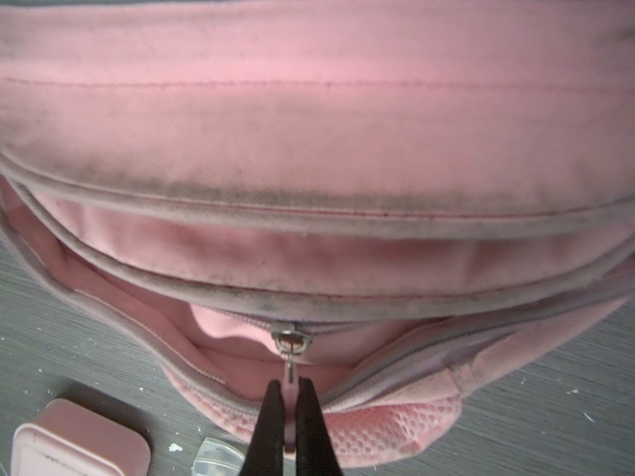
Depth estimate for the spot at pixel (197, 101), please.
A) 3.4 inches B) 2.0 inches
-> A
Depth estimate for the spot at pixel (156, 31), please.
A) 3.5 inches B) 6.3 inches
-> A
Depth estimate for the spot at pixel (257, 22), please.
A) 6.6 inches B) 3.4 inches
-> B
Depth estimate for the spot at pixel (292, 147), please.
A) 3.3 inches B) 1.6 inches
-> A
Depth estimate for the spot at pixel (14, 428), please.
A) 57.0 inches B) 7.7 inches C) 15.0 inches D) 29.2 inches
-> B
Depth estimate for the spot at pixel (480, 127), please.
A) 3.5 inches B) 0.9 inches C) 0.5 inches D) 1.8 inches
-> A
